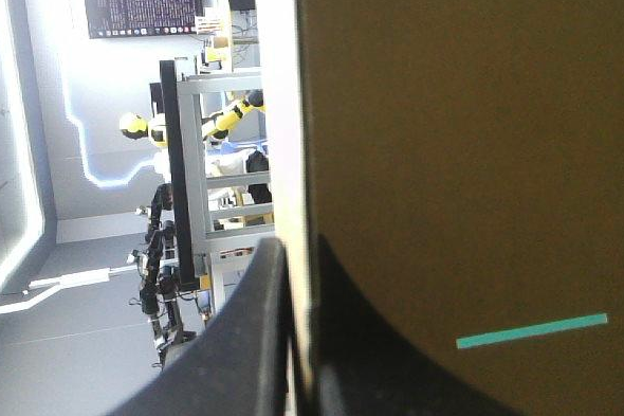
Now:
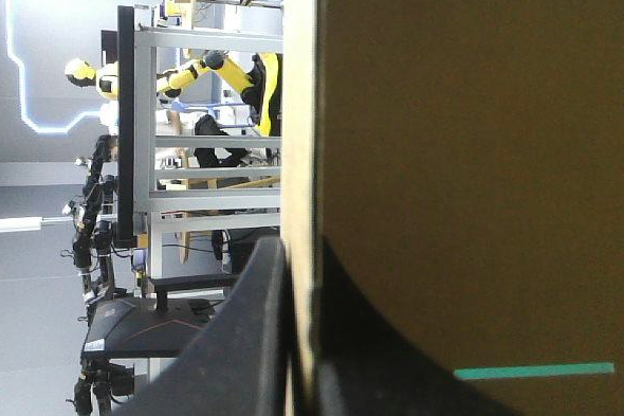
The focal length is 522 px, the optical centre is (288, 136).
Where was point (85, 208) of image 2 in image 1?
[147, 255]
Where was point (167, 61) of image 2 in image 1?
[213, 105]
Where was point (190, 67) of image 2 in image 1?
[235, 107]
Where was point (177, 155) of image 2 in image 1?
[231, 194]
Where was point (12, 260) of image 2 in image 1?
[86, 313]
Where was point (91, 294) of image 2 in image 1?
[161, 340]
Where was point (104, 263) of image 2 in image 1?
[170, 307]
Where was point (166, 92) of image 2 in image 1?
[214, 134]
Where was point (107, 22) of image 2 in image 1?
[155, 75]
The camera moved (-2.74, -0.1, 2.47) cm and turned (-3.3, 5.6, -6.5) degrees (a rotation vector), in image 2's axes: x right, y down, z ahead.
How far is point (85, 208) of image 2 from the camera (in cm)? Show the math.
Match in image 1: (147, 255)
Lens distortion: small
With the camera's turn undone = (147, 255) rotated by (3.3, -5.6, 6.5) degrees = (81, 207)
Parallax in x = 81 - 85 = -4 px, too small to triangulate
Estimated depth: about 225.7 cm
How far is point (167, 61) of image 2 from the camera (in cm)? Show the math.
Match in image 1: (213, 105)
Lens distortion: small
With the camera's turn undone = (213, 105) rotated by (3.3, -5.6, 6.5) degrees = (165, 62)
Parallax in x = 165 - 167 = -2 px, too small to triangulate
Estimated depth: about 414.9 cm
